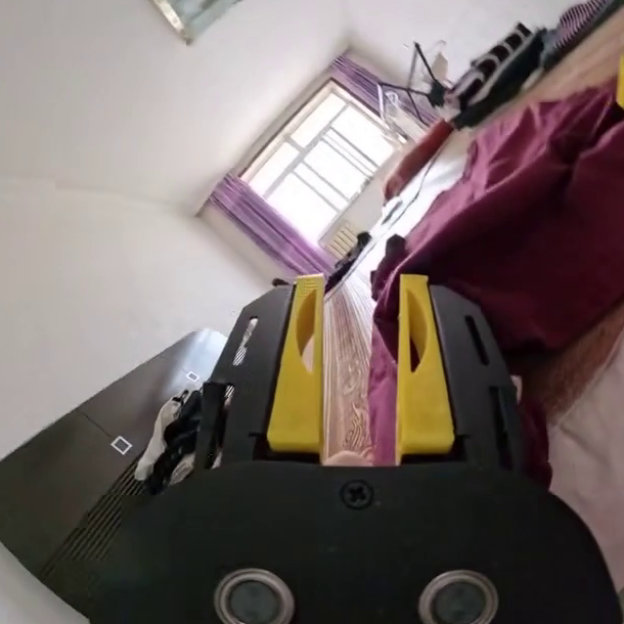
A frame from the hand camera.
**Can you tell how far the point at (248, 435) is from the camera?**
0.07 m

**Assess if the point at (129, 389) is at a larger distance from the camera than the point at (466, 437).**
yes

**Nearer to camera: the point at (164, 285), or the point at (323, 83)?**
the point at (164, 285)

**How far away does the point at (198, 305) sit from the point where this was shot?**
3.01 m

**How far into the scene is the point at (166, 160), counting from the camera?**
3.25 m

